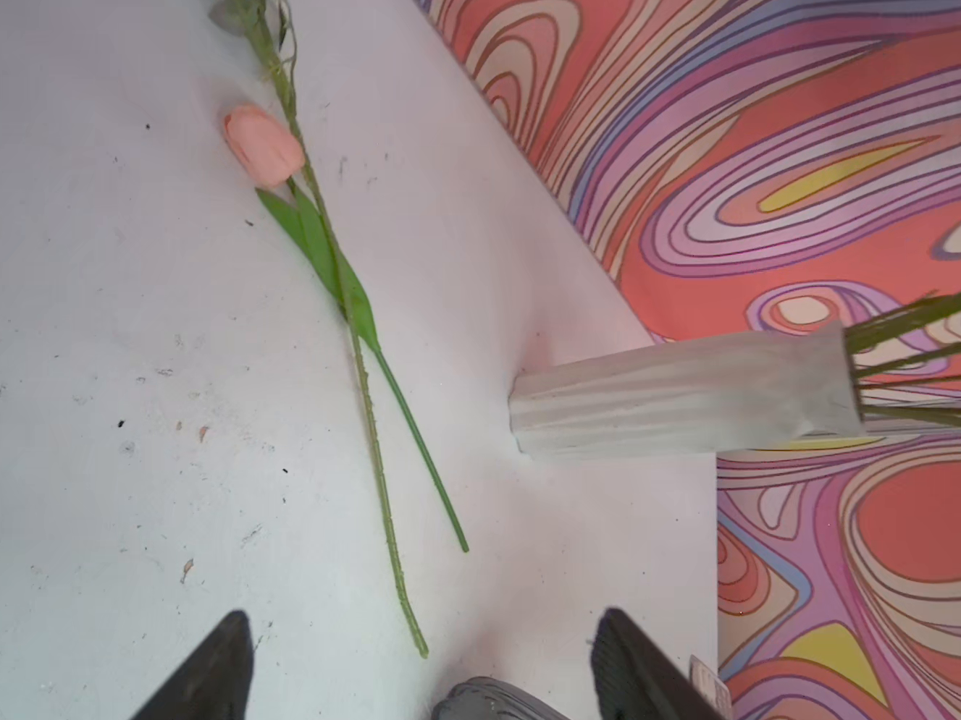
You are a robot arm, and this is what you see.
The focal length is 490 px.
If the peach tulip near (x=265, y=145) is dragged toward the white vase near (x=681, y=402), which side of the peach tulip near (x=265, y=145) leads, left or right? Format: JSON
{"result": "right"}
From the camera's view, which way should the gripper move to reach the white vase near (x=681, y=402): right or left? Format: JSON
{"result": "right"}
If the photo were rotated 90 degrees clockwise, which would be further left: the white vase near (x=681, y=402) or the peach tulip near (x=265, y=145)? Format: JSON
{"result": "the white vase"}
